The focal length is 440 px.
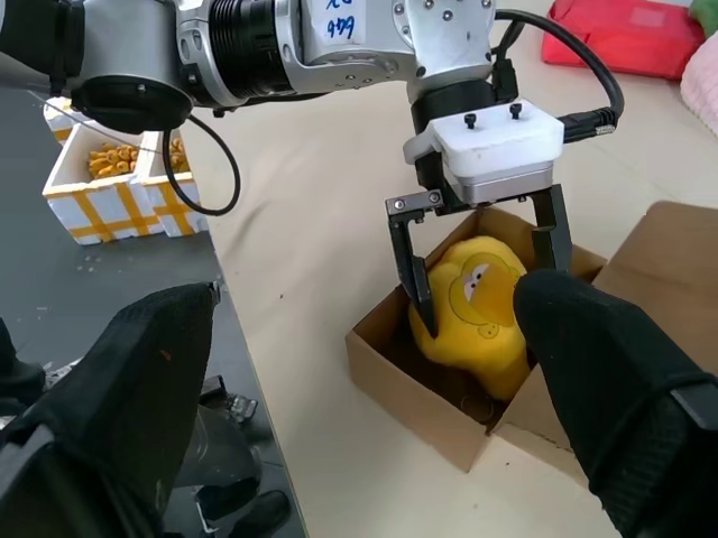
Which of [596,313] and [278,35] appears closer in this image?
[596,313]

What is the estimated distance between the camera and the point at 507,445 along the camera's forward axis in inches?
10.09

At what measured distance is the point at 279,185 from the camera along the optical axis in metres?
0.44

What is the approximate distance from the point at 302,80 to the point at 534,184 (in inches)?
5.46

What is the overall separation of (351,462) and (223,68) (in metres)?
0.24

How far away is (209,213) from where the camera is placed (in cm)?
41.3

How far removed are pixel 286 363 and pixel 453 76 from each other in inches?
8.02

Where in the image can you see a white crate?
[112, 179]

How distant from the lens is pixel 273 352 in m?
0.31

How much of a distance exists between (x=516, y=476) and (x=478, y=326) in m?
0.09

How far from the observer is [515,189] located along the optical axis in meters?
0.20

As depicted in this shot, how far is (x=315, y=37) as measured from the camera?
0.23 m

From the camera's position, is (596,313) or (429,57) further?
(429,57)

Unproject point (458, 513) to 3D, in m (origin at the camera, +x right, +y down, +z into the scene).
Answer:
(0.060, 0.135, 0.236)

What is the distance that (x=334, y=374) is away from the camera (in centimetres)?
29.5

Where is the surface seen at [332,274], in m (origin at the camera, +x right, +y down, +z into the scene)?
(-0.012, 0.008, 0.358)

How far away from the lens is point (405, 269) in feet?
0.82

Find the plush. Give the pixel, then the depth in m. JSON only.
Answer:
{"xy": [477, 297], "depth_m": 0.252}

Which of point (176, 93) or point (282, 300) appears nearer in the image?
point (176, 93)
